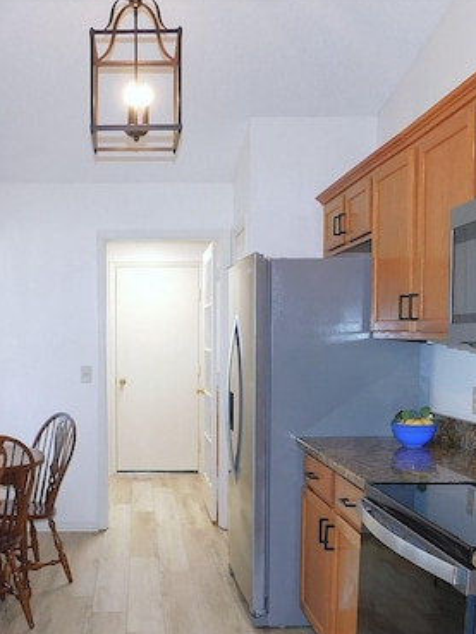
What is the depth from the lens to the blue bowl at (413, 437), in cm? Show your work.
Edge pixels: (391, 430), (436, 431)
True size parallel to the image plane ≈ 18.5 cm
Size in the image = √((436 - 391)² + (431 - 430)²) = 45 px
Focal length ≈ 690 px
Depth = focal length × true size / size in the image = 690 × 18.5 / 45 = 283.7 cm
